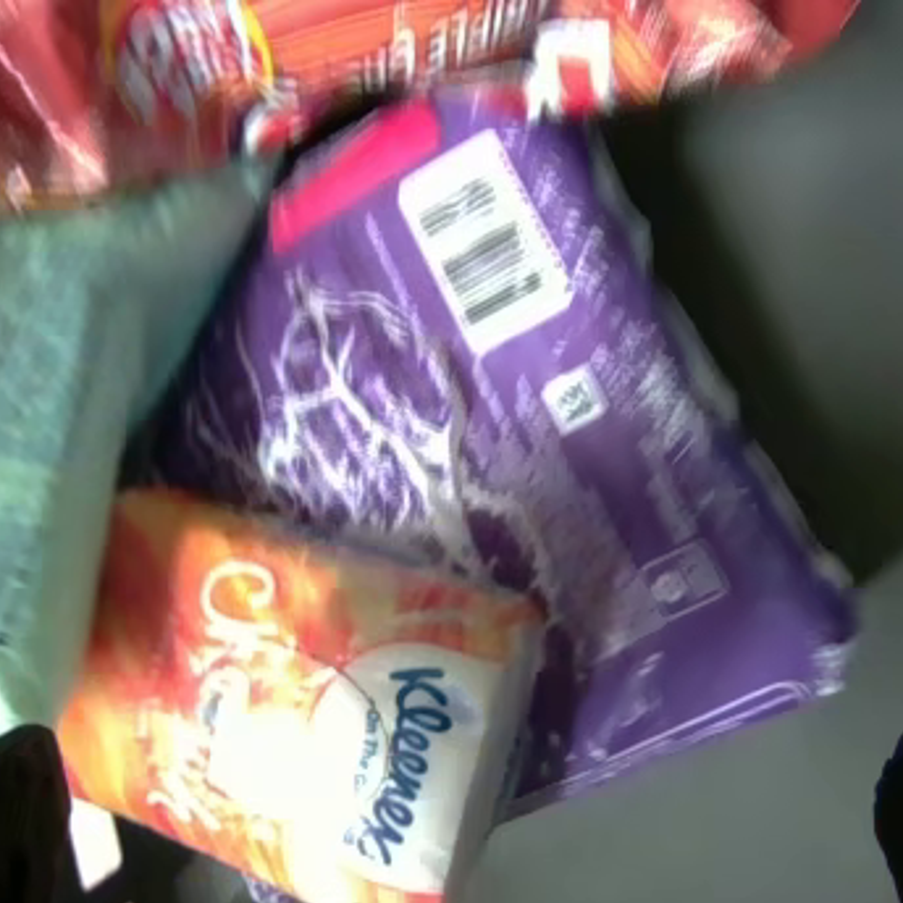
> Robot, how far are your fingertips from the purple pack @ (447, 397), in m? Just the number.
0.065
